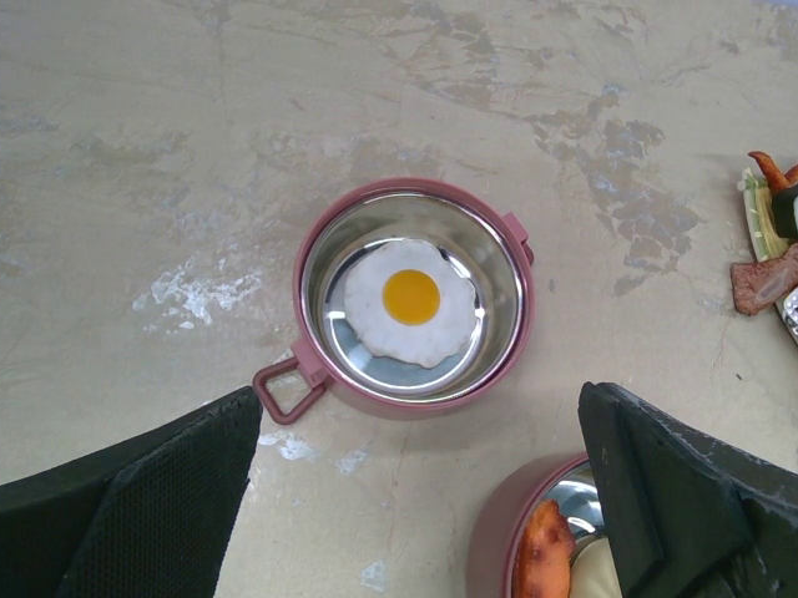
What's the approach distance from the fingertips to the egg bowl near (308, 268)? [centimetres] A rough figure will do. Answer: about 14 centimeters
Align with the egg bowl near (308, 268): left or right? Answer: left
